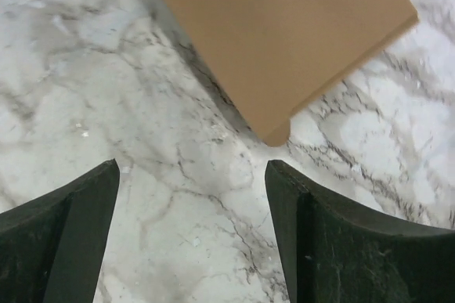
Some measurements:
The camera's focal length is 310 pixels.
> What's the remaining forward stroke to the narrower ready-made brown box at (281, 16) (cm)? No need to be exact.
12
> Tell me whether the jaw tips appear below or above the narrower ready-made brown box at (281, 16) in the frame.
below
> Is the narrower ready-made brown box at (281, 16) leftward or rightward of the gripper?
right
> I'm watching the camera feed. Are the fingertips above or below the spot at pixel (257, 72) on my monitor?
below
